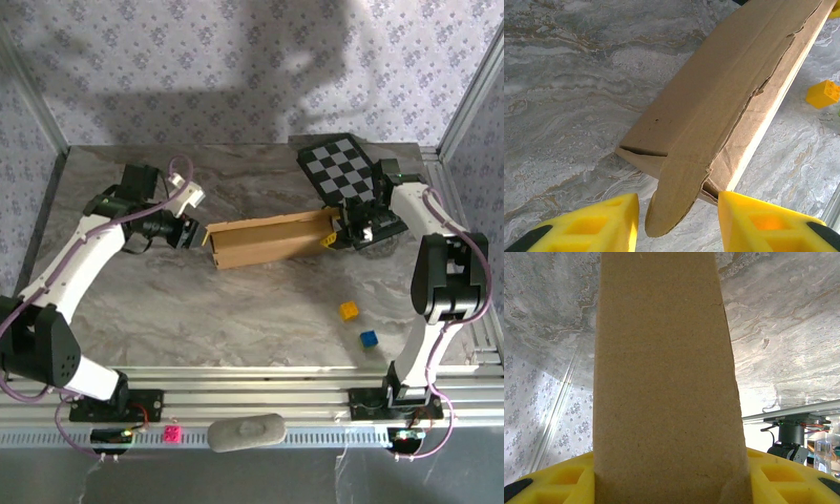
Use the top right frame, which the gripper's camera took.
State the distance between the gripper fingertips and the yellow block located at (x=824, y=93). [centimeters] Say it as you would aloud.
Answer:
thirty-seven centimetres
